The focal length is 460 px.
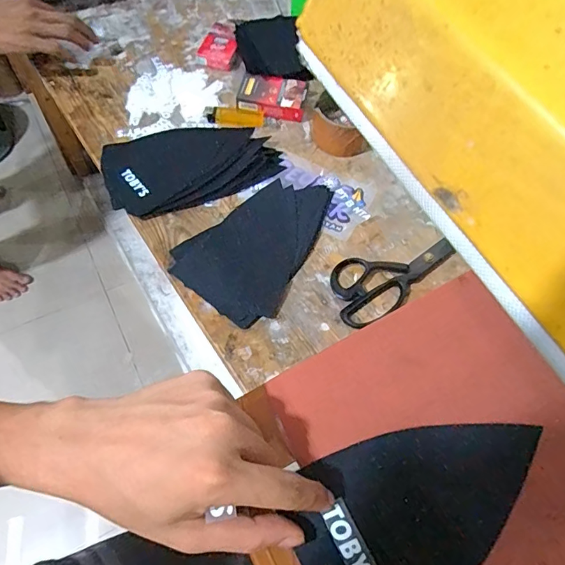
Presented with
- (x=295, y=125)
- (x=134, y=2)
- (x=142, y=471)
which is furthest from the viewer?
(x=134, y=2)

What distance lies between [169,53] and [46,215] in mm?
942

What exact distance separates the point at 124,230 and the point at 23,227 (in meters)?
0.364

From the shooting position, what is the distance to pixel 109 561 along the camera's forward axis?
0.494 meters

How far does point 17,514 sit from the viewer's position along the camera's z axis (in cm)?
101.3

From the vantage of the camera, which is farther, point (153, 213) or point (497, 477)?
point (153, 213)

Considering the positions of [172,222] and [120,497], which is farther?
[172,222]

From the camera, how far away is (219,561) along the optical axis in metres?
0.505

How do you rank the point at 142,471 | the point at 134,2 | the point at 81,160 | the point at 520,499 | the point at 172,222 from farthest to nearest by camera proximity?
1. the point at 81,160
2. the point at 134,2
3. the point at 172,222
4. the point at 520,499
5. the point at 142,471

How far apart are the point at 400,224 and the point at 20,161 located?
1.376 m

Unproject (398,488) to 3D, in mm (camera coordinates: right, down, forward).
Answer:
(72, 128, 283)

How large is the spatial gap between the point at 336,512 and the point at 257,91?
1.744 feet

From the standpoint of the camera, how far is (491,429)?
0.298 metres

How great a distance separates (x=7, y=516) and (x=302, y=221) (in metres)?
0.979

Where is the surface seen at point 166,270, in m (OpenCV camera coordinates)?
(-0.128, -0.013, 0.505)

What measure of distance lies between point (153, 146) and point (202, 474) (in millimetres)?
478

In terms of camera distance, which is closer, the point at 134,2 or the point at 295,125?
the point at 295,125

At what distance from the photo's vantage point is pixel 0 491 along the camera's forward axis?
1.028 metres

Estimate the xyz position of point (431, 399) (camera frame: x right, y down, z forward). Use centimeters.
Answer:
(10.0, 7.8, 30.5)

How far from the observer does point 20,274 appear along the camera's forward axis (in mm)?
1298

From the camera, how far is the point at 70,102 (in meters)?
0.623

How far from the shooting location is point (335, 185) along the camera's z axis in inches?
22.67

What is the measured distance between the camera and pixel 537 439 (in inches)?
11.62
